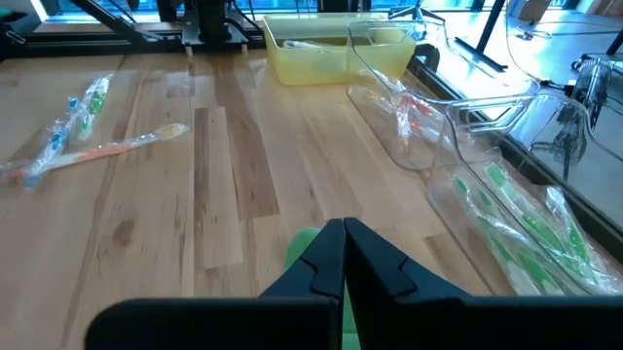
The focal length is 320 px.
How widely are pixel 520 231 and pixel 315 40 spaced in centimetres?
55.2

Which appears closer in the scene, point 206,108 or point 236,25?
point 206,108

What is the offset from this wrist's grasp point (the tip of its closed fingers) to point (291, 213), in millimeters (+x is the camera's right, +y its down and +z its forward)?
(-39, 22, 225)

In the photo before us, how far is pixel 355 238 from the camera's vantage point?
0.283ft

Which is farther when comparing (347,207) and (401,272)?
(347,207)

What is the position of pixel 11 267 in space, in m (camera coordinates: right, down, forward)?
(-0.262, 0.080, 0.267)

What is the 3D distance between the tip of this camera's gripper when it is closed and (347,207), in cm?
23.8

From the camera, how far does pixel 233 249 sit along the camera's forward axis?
29.6 centimetres

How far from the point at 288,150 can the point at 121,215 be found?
0.658 ft

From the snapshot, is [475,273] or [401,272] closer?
[401,272]

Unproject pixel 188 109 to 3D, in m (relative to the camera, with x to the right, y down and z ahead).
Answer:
(-0.193, -0.097, 0.466)

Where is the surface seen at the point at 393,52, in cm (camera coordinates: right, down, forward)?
(13.1, -21.2, 54.8)

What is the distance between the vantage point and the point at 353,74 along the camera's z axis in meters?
0.530

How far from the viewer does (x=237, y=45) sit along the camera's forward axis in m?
0.624

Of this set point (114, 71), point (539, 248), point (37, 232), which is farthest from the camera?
point (114, 71)

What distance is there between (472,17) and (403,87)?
161.73 inches

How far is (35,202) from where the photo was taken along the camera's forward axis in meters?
0.319

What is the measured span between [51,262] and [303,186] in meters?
0.244

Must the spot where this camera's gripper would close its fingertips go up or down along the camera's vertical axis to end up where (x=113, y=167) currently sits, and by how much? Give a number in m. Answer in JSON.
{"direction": "up", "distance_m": 0.027}

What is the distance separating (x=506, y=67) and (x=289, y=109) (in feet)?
9.845

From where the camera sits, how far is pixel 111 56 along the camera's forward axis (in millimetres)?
575

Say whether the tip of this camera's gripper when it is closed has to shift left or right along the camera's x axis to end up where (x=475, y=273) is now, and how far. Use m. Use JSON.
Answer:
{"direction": "right", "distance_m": 0.137}

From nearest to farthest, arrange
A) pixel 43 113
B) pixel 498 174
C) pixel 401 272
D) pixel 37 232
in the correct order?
pixel 401 272, pixel 37 232, pixel 498 174, pixel 43 113

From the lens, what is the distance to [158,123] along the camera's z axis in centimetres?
43.4

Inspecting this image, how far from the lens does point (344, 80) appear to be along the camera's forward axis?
556 millimetres

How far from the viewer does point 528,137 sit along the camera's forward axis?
44.5 centimetres

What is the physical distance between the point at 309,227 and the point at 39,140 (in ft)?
1.179
